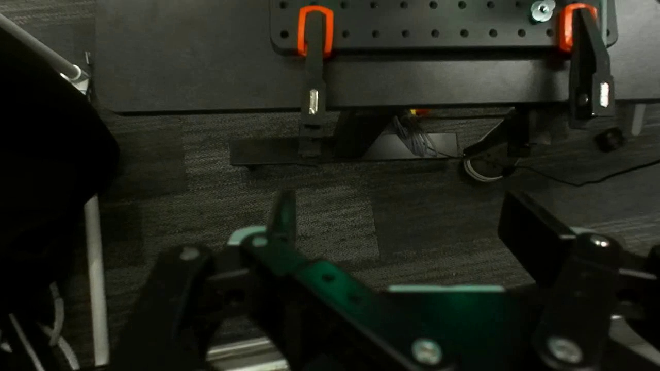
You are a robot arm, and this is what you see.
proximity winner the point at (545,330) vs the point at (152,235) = The point at (545,330)
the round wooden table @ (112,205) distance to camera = Not found
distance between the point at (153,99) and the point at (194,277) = 30.8 cm
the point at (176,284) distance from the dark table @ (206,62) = 31.3 cm
